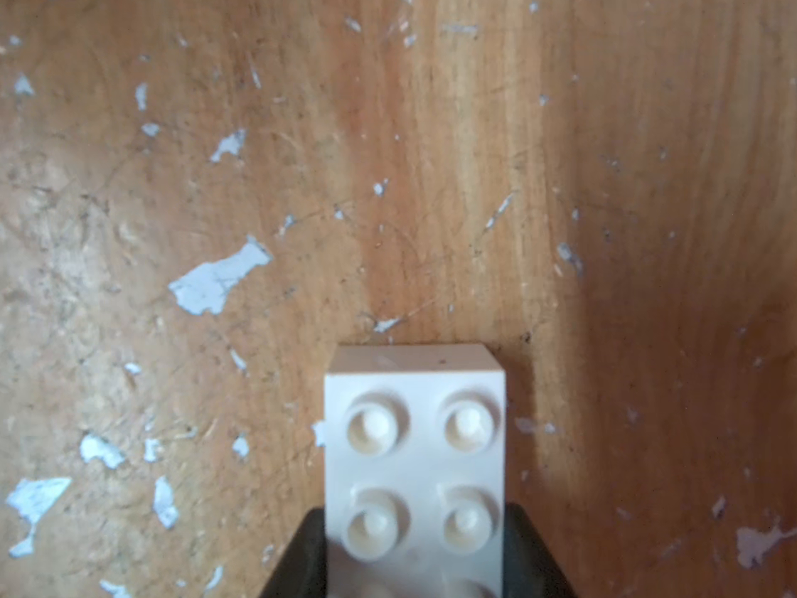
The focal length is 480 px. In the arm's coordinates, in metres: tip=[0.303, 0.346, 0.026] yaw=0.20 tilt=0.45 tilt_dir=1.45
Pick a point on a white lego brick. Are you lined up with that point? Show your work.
White lego brick: at (416, 436)
Going straight down, the gripper lands at: (419, 535)
Gap right in the picture ≈ -0.003 m
Gap up in the picture ≈ 0.022 m
Picture right, in the arm's axes = (cos(yaw), sin(yaw)) = (cos(0.20), sin(0.20)) = (0.980, 0.199)
Picture up, in the arm's axes = (-sin(yaw), cos(yaw)) = (-0.199, 0.980)
Move = gap right × picture right + gap up × picture up = -0.003 × (0.980, 0.199) + 0.022 × (-0.199, 0.980) = (-0.007, 0.021) m
Target = tip + move = (0.303, 0.346) + (-0.007, 0.021) = (0.296, 0.367) m
Length of the move = √((-0.007)² + 0.021²) = 0.022 m
Lined up (within 0.02 m)? 0.022 ≥ 0.02, so no
